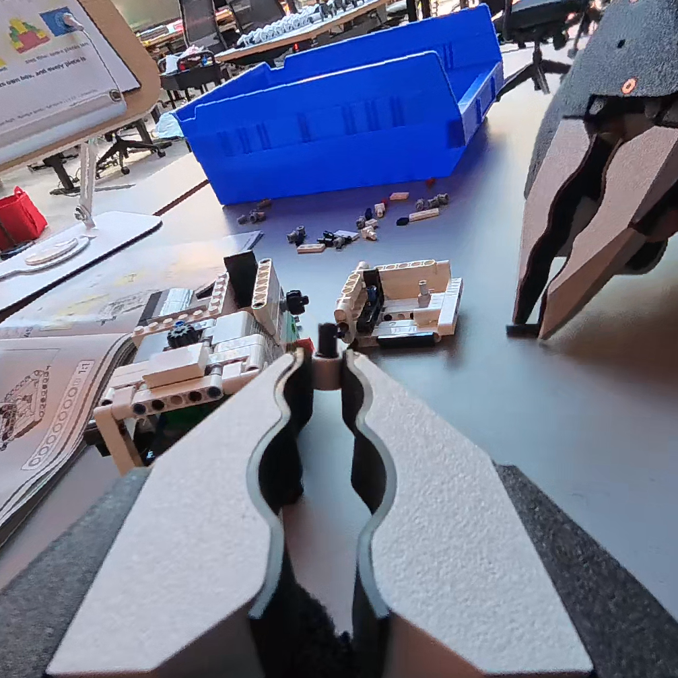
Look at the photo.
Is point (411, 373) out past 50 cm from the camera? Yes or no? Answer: No
